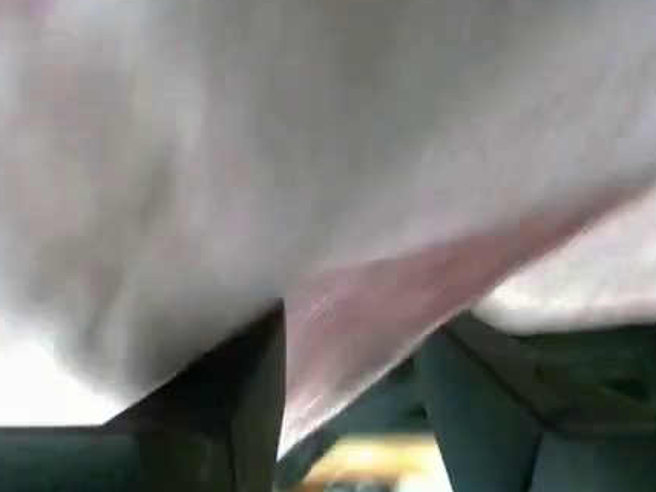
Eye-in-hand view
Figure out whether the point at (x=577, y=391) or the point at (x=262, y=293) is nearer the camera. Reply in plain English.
Checking the point at (x=262, y=293) against the point at (x=577, y=391), the one with less depth is the point at (x=577, y=391).
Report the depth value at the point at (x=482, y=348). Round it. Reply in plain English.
Relative to the camera, the point at (x=482, y=348) sits at a depth of 3 in.
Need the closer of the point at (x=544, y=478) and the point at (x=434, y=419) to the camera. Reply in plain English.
From the camera's viewpoint, the closer of the point at (x=544, y=478) and the point at (x=434, y=419) is the point at (x=544, y=478).
